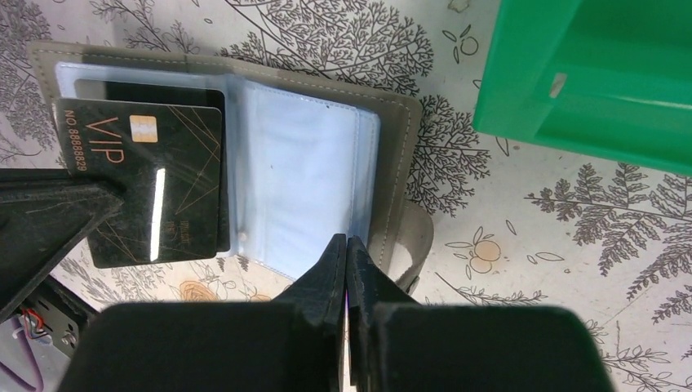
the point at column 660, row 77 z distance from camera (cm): 6
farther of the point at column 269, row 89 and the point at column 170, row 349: point at column 269, row 89
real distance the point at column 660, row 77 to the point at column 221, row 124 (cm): 14
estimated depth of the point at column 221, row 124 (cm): 15
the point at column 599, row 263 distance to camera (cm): 13
